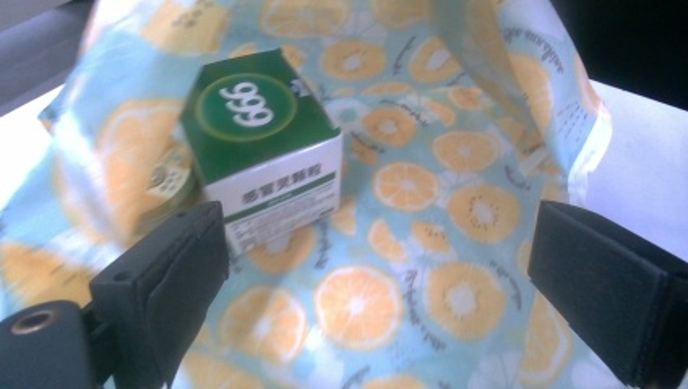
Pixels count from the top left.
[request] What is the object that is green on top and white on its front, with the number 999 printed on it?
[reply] It is a small carton with Chinese lettering on its front.
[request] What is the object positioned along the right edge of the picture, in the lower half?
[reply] A dark gripper finger
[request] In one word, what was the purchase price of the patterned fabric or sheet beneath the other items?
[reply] Unknown
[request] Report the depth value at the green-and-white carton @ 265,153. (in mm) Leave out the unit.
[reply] 176
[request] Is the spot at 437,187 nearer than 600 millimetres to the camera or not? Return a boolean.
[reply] True
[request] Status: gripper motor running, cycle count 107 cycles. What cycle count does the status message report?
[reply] 107 cycles
